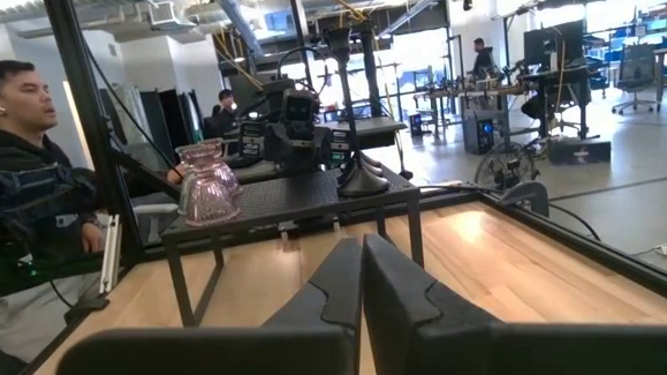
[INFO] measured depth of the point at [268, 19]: 15.1 ft
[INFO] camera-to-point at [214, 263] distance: 2.2 ft
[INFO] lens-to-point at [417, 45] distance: 16.2 ft
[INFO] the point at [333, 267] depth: 0.3 ft
